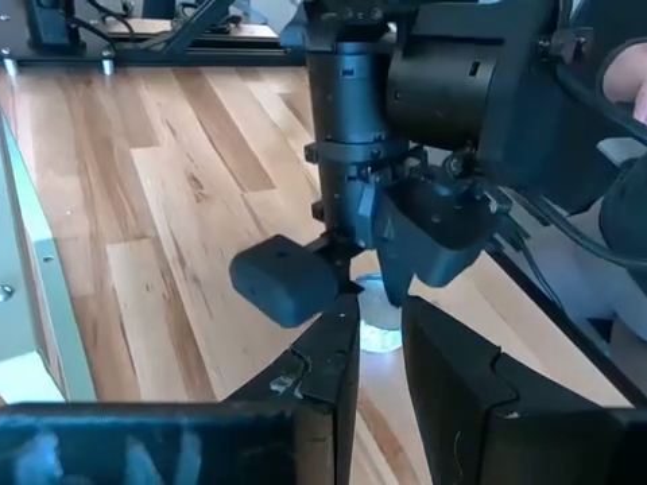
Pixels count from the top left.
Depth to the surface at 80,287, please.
0.348 m.
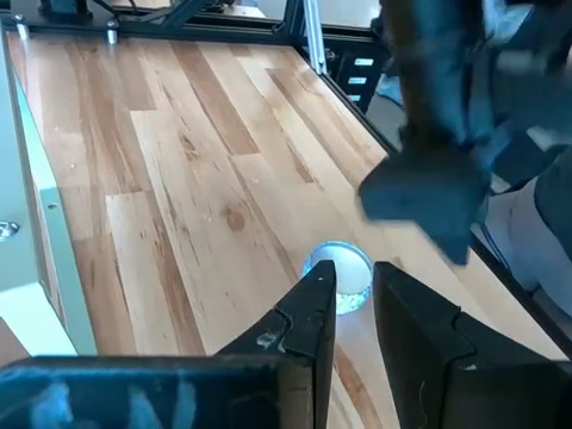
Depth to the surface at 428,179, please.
0.186 m.
